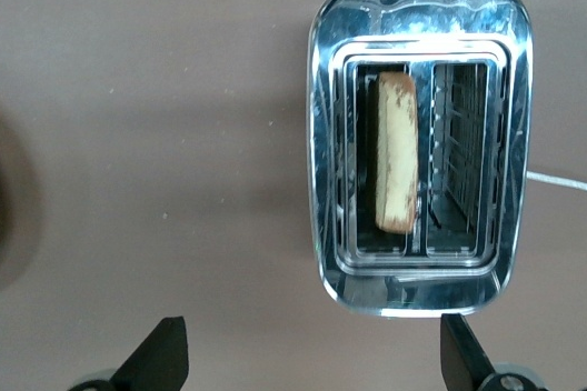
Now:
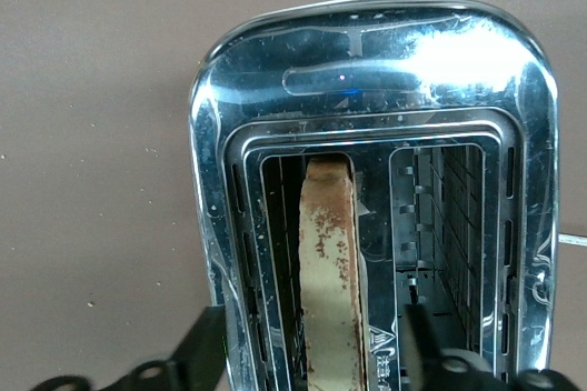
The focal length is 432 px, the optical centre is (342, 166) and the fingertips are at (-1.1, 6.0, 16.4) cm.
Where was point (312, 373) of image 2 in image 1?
[390, 172]
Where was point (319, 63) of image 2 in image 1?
[397, 7]
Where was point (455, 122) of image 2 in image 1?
[471, 49]
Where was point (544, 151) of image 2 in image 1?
[524, 69]
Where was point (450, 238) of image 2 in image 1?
[457, 149]
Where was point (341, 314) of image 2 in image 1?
[409, 138]
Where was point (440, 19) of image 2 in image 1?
out of view
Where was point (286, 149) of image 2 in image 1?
[370, 60]
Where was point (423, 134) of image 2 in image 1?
[452, 54]
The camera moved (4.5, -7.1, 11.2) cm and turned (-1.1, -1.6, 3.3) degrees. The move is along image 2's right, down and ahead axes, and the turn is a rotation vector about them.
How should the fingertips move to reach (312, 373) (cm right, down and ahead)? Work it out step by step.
Match in image 1: (390, 172)
Lens distortion: small
With the camera's turn undone = (390, 172) rotated by (1.1, 1.6, -3.3) degrees = (402, 161)
Parallax in y = 161 - 373 = -212 px
Pixels from centre = 161 - 166 = -5 px
Depth = (focal length * move down - pixels from centre * move ahead) / parallax = (432 * (-7.1) - (-5) * 11.2) / (-212) = (-3067.2 - (-56)) / (-212) = -3011.2 / (-212) = 14.2 cm
Right of the camera = (x - centre x) * depth / focal length = (312 - 342) * 14.2 / 432 = -1.0 cm
Down from the camera = (y - centre y) * depth / focal length = (373 - 166) * 14.2 / 432 = 6.8 cm
From the fingertips = (right, down, depth) - fingertips = (-1.0, 6.8, 14.2) - (-1.1, 6.0, 16.4) = (0.1, 0.8, -2.2) cm
Between the fingers? yes
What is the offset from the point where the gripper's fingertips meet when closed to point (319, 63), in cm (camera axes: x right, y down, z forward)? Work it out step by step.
Match in image 1: (397, 7)
Lens distortion: small
With the camera's turn undone = (397, 7) rotated by (1.1, 1.6, -3.3) degrees = (400, -6)
Parallax in x = 400 - 319 = 81 px
Pixels from centre = 400 - 342 = 58 px
Depth = (focal length * move right - pixels from centre * move ahead) / parallax = (432 * 4.5 - 58 * 11.2) / 81 = (1944 - 649.6) / 81 = 1294.4 / 81 = 16.0 cm
Right of the camera = (x - centre x) * depth / focal length = (319 - 342) * 16.0 / 432 = -0.9 cm
Down from the camera = (y - centre y) * depth / focal length = (63 - 166) * 16.0 / 432 = -3.8 cm
From the fingertips = (right, down, depth) - fingertips = (-0.9, -3.8, 16.0) - (-1.1, 6.0, 16.4) = (0.2, -9.8, -0.4) cm
Between the fingers? no
